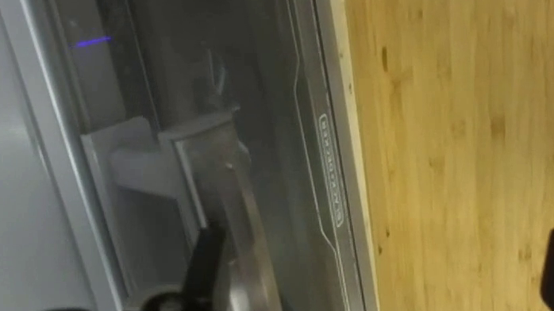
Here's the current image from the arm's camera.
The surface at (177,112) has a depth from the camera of 14 in.
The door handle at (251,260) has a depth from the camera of 7 in.
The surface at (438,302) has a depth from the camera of 17 in.
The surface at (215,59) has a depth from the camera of 14 in.
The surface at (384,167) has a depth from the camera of 16 in.
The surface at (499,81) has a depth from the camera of 14 in.
